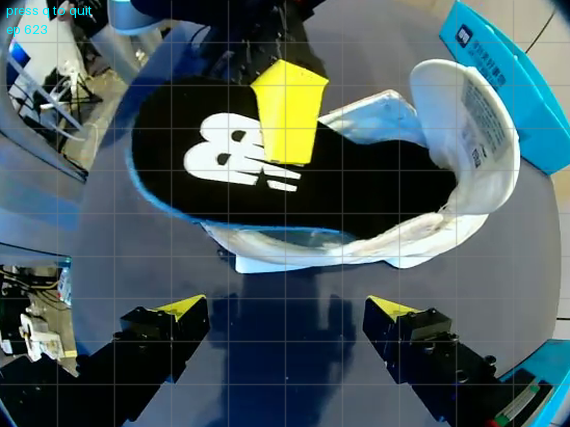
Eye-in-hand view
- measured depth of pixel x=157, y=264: 7.6 in.
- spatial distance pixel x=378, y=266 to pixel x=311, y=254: 4.6 in.
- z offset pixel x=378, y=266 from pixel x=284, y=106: 4.7 in.
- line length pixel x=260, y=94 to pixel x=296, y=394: 9.5 in.
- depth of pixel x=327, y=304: 7.2 in.
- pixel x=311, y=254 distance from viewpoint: 4.2 in.
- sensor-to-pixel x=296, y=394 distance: 6.3 in.
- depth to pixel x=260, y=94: 3.0 in.
